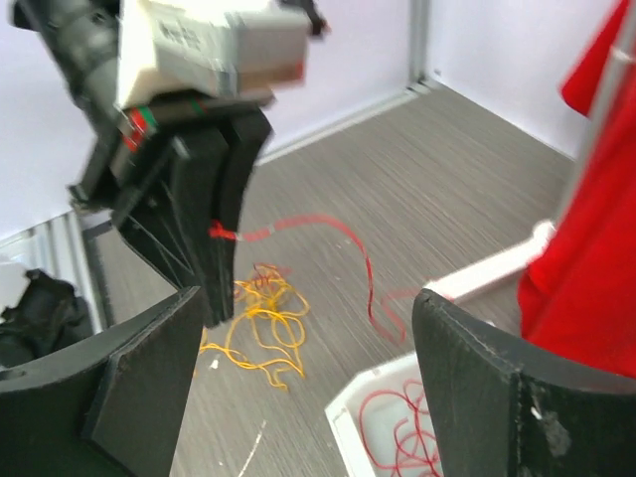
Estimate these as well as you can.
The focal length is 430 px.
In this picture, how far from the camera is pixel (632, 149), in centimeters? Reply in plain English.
Looking through the camera, pixel (632, 149) is about 23.6 centimeters away.
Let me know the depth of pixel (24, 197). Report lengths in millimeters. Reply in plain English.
The estimated depth of pixel (24, 197) from the camera is 687 millimeters.
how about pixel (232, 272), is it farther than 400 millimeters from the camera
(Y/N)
N
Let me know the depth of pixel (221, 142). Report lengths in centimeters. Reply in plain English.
The camera is separated from pixel (221, 142) by 18.2 centimeters.
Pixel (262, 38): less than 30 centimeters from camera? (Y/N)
Y
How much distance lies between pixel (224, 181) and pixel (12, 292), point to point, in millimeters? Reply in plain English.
From pixel (224, 181) to pixel (12, 292) it is 340 millimeters.
